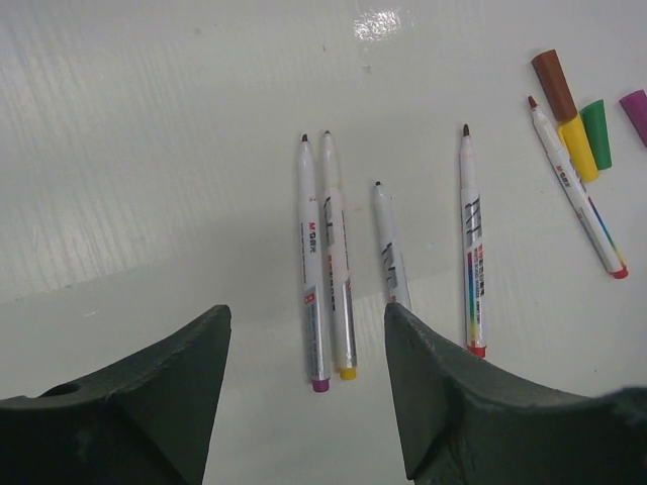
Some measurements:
Relative to the gripper, how far over to the left or right is the yellow-ended pen near <337, 263>?
1.3 cm right.

How far does the hand have to reach forward to get level with the magenta-ended pen near <310, 273>?
4.4 cm.

Would the tool's pointing direction hit within 5 cm of the magenta-ended pen near <310, 273>? True or false?
True.

